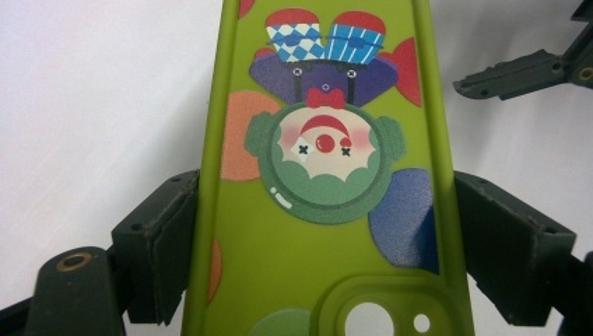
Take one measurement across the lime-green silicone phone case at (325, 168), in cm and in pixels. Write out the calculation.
Real span ≈ 6.8 cm
Endpoints: (202, 168), (451, 168)
Span in the image = 451 - 202 = 249 px
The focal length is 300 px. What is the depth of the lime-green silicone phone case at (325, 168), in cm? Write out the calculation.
Depth = focal length × real span / span in the image = 300 × 6.8 / 249 = 8.2 cm
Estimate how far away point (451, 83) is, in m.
0.204
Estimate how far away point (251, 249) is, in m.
0.076
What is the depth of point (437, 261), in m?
0.076
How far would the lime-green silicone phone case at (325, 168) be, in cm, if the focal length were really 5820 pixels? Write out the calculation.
Depth = focal length × real span / span in the image = 5820 × 6.8 / 249 = 158.9 cm
